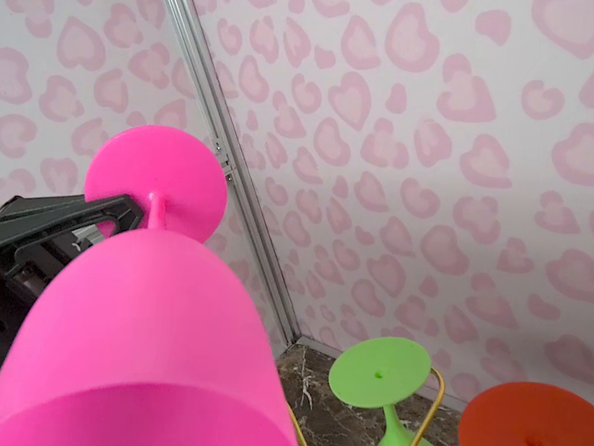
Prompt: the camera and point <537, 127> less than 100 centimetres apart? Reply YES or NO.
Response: YES

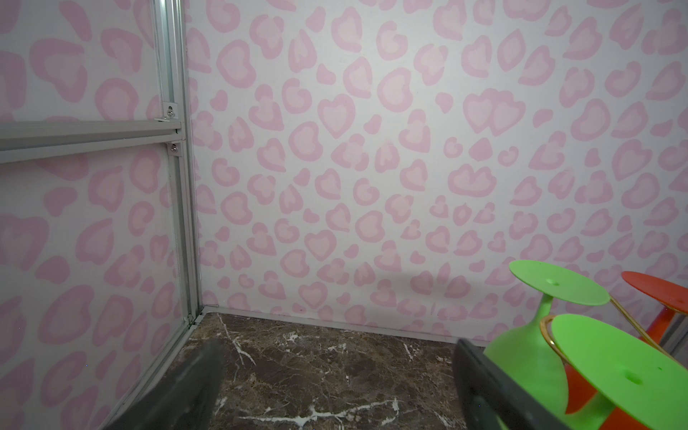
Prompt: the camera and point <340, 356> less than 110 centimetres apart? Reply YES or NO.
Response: YES

